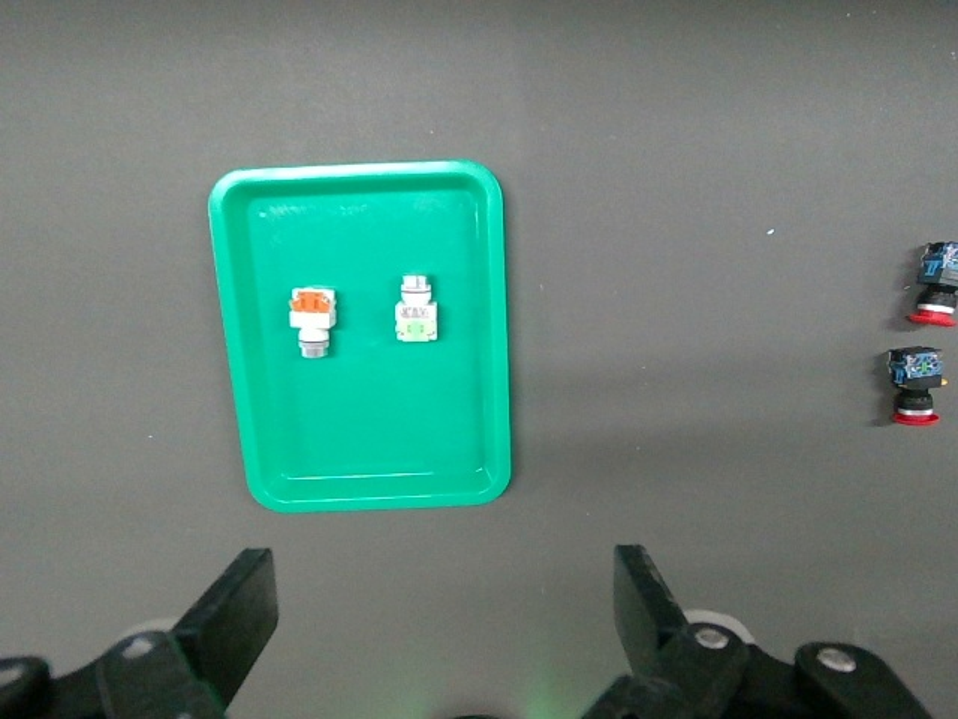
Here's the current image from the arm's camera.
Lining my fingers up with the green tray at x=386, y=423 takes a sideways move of 9.0 cm to the left.
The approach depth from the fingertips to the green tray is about 43.0 cm.
